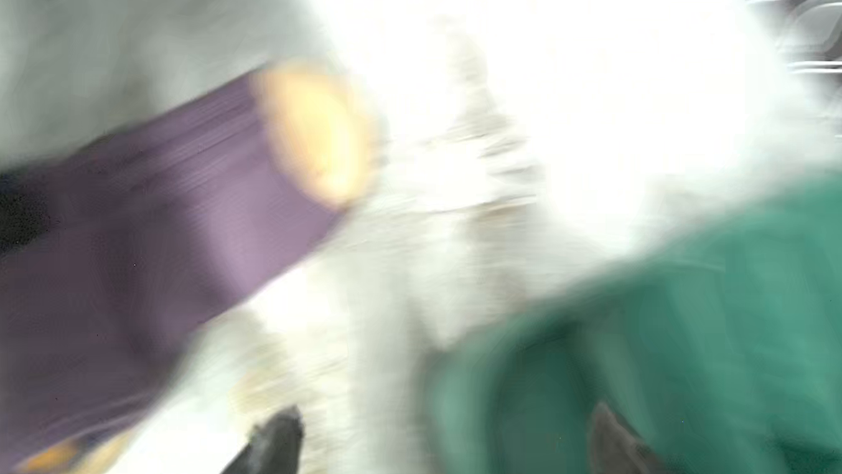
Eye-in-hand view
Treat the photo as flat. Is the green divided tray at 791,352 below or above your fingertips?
The green divided tray at 791,352 appears above the fingertips in the photo.

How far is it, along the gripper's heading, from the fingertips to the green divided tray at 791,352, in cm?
Around 8.3 cm to go.

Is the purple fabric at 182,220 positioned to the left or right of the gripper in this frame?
Left.

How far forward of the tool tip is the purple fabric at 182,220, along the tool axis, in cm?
About 10.1 cm.

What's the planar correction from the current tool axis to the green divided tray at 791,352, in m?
Move the gripper 0.166 m to the right and 0.063 m down.

